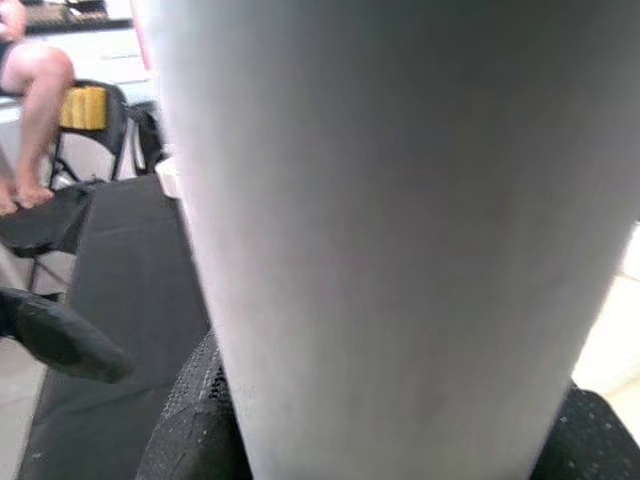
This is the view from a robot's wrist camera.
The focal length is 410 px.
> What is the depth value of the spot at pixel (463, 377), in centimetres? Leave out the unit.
5.1
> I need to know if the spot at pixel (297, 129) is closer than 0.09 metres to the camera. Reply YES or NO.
YES.
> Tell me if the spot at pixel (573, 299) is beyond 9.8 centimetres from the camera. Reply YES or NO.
NO.
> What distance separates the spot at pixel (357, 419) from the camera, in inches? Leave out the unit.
2.1
